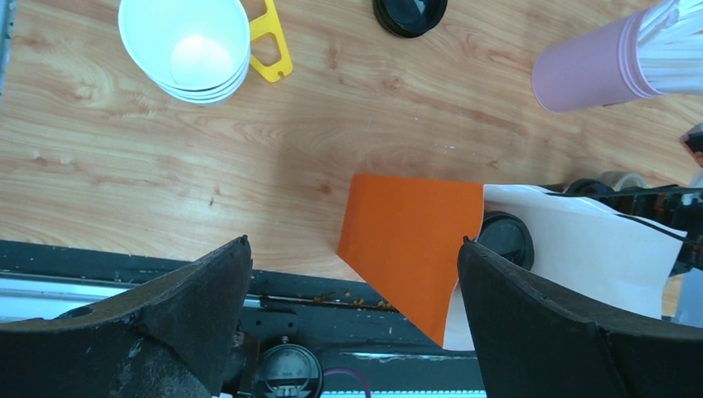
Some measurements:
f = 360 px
left or right from the fingertips to the black lid located at (409, 16):
right
the black lid located at (409, 16) offset from the fingertips along pointing direction:
39.2 cm
